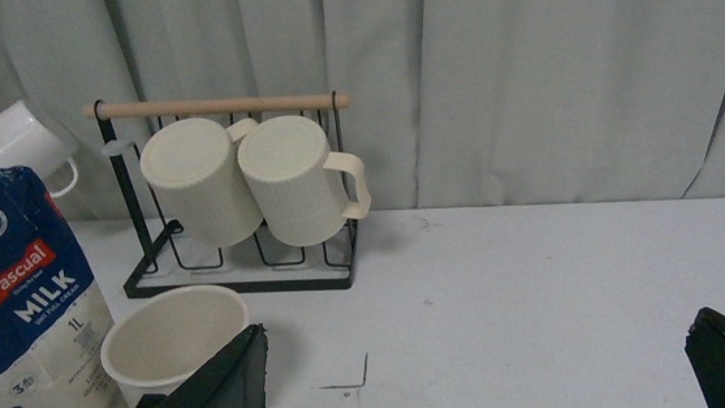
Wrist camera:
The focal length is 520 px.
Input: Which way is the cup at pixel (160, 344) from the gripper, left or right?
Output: left
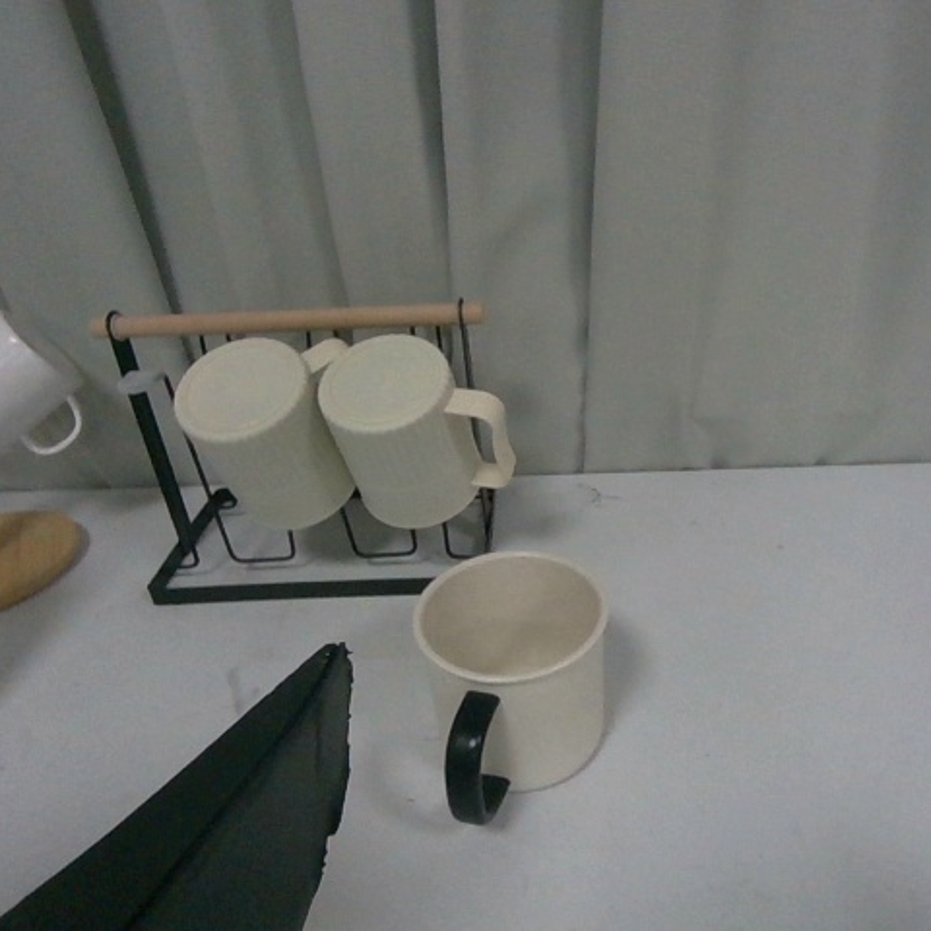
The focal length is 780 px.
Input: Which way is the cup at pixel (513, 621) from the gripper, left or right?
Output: left
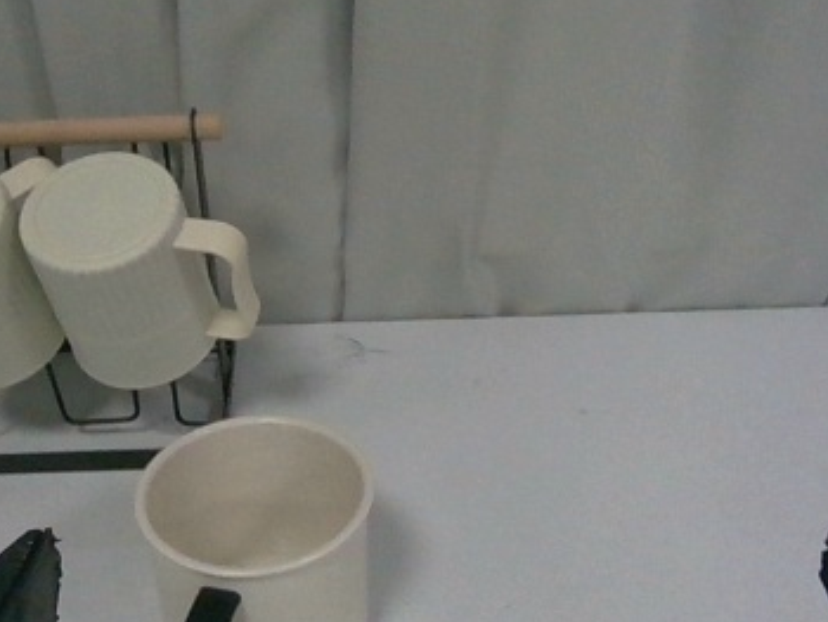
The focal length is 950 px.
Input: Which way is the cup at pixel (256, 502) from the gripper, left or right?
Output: left
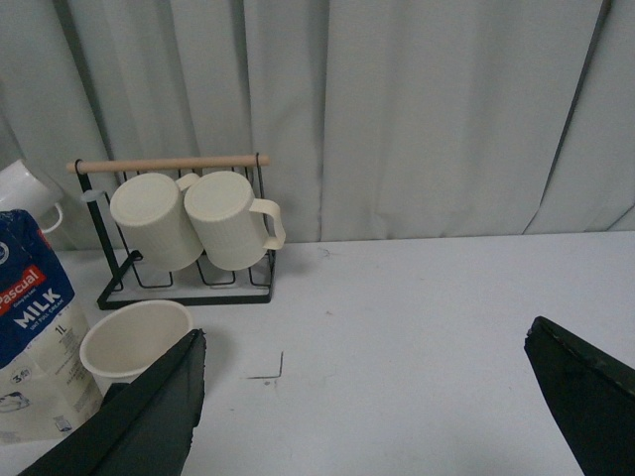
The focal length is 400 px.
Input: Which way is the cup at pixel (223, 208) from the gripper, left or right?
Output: left
